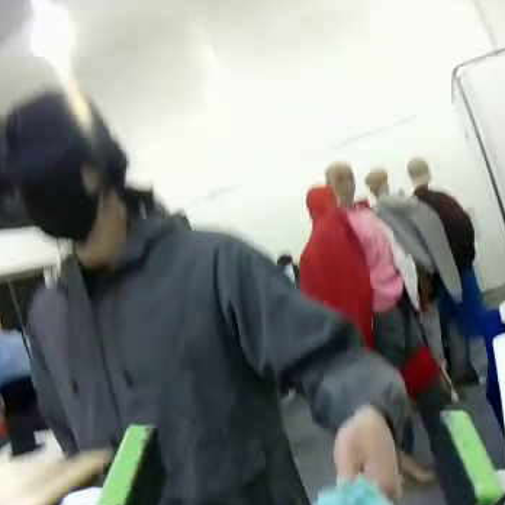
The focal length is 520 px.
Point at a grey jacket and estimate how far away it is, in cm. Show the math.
Location: (414, 222)
Edge pixels: (393, 196), (461, 287)
Span in the image = √((461 − 393)² + (287 − 196)²) = 114 px
Real span ≈ 73.9 cm
Depth = focal length × real span / span in the image = 520 × 73.9 / 114 = 337.1 cm
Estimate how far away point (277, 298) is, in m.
0.717
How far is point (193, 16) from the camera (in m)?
6.193
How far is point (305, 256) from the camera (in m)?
2.449
